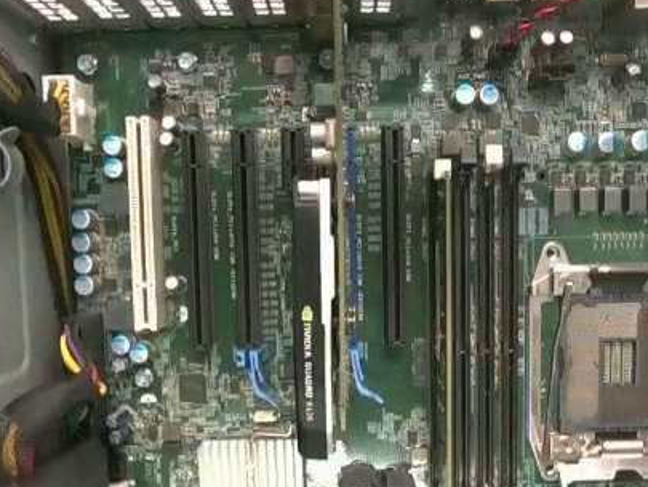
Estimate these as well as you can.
Estimate the distance that separates the surface at [71, 5] and the surface at [412, 402].
a: 20.4 centimetres
b: 9.9 centimetres
a
Now find how far the surface at [15, 149] is from the surface at [384, 199].
a: 6.8 centimetres
b: 13.9 centimetres
c: 28.3 centimetres
d: 3.3 centimetres
b
Does the surface at [10, 450] appear deeper in the image than the surface at [424, 391]?
a: No
b: Yes
a
please estimate depth for the surface at [384, 199]
a: 26.1 centimetres
b: 17.2 centimetres
c: 60.1 centimetres
d: 39.6 centimetres
a
How far does the camera sit from the surface at [15, 149]?
a: 22.7 centimetres
b: 42.1 centimetres
a
Along the viewing direction, how far away is the surface at [412, 402]?
a: 38.6 centimetres
b: 26.4 centimetres
c: 18.1 centimetres
b
From this vantage point, how far off is the surface at [71, 5]?
a: 34.9 centimetres
b: 24.0 centimetres
b
How far back from the lens is the surface at [533, 412]?
a: 5.7 centimetres
b: 26.1 centimetres
c: 2.7 centimetres
d: 12.2 centimetres
b
